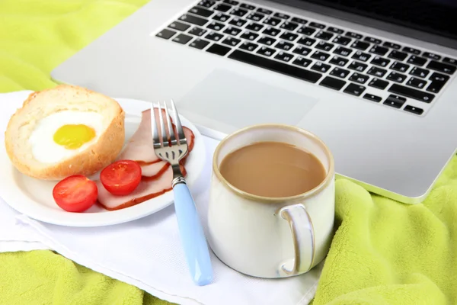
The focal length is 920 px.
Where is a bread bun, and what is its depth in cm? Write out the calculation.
Position in the image: (55, 115)
Endpoints: (4, 144), (123, 121)
Apparent span = √((123 - 4)² + (144 - 121)²) = 121 px
Physical span ≈ 10.0 cm
Distance = focal length · physical span / apparent span = 920 · 10.0 / 121 = 76.0 cm
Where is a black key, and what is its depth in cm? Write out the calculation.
Position in the image: (276, 66)
Endpoints: (230, 53), (320, 78)
Apparent span = √((320 - 230)² + (78 - 53)²) = 93 px
Physical span ≈ 9.1 cm
Distance = focal length · physical span / apparent span = 920 · 9.1 / 93 = 90.0 cm
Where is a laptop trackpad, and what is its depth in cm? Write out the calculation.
Position in the image: (243, 101)
Endpoints: (183, 97), (311, 106)
Apparent span = √((311 - 183)² + (106 - 97)²) = 128 px
Physical span ≈ 11.9 cm
Distance = focal length · physical span / apparent span = 920 · 11.9 / 128 = 85.5 cm
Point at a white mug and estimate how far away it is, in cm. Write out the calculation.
Position in the image: (270, 217)
Endpoints: (266, 277), (276, 124)
Apparent span = √((276 - 266)² + (277 - 124)²) = 153 px
Physical span ≈ 10.8 cm
Distance = focal length · physical span / apparent span = 920 · 10.8 / 153 = 64.9 cm
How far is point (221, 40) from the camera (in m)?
0.940
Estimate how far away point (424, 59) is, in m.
0.901
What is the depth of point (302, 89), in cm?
86.1
